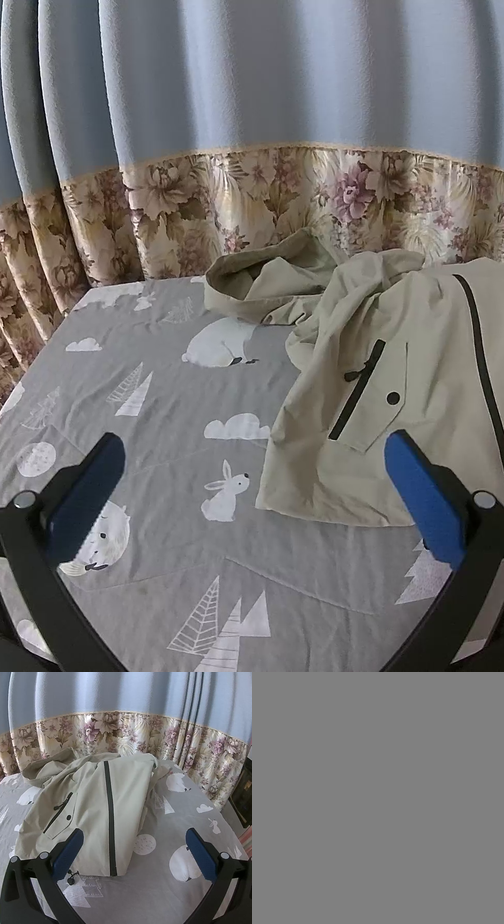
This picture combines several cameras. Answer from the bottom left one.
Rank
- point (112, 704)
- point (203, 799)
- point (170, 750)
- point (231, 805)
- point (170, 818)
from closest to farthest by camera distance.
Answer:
point (170, 818) < point (203, 799) < point (112, 704) < point (170, 750) < point (231, 805)

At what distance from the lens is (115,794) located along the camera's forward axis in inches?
11.96

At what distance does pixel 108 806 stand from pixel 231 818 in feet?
3.387

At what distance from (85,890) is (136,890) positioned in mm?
99

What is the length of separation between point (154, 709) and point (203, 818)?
56.2cm

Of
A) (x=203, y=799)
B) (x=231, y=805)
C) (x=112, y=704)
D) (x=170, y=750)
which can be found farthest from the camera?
(x=231, y=805)

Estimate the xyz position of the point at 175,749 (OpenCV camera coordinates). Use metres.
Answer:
(0.288, -0.288, 0.652)

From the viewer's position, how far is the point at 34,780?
36.4cm

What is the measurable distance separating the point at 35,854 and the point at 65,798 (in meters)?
0.183

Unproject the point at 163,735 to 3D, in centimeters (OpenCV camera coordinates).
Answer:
(21.6, -36.8, 64.7)

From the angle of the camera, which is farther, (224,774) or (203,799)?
(224,774)

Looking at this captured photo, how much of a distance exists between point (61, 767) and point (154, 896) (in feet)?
1.734

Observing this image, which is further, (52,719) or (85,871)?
(52,719)

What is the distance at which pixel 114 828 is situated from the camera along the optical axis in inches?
10.37

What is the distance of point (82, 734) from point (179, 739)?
0.530 m

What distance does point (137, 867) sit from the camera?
0.233 m

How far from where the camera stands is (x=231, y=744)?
55.6cm

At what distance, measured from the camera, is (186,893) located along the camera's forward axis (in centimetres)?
17.9

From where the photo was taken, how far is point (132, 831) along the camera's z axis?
0.244 m

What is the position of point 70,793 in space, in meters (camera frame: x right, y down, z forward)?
(-0.163, -0.013, 0.342)

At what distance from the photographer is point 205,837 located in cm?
28.6

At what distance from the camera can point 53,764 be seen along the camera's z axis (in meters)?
0.431

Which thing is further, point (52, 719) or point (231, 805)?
point (231, 805)
